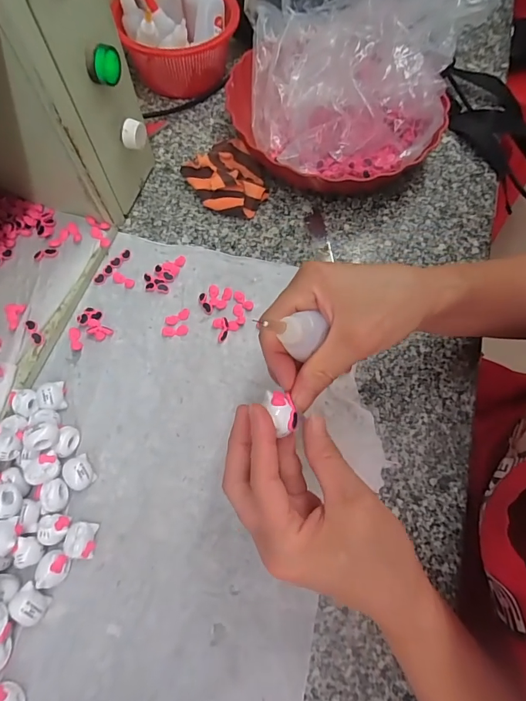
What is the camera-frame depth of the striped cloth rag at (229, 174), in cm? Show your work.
Edges: (206, 152), (254, 217)
Physical size across the line of sight ≈ 9.1 cm
Size in pixels = √((254 - 206)² + (217 - 152)²) = 81 px
Focal length ≈ 410 px
Distance from the camera = focal length × physical size / size in pixels = 410 × 9.1 / 81 = 46.1 cm
